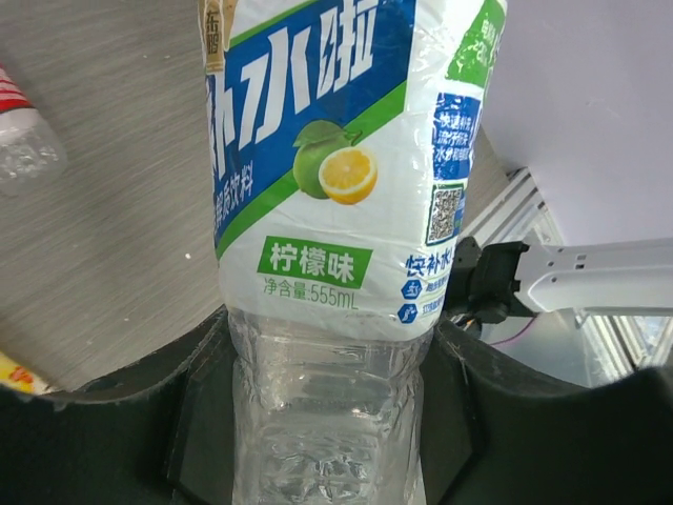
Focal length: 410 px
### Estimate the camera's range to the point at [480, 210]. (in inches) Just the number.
25.9

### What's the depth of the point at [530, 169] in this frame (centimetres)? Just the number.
74.0

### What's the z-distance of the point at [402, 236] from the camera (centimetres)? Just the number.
8.2

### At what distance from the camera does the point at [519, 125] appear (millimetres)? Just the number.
701

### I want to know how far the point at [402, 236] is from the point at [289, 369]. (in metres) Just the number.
0.044

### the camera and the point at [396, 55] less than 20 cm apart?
Yes.

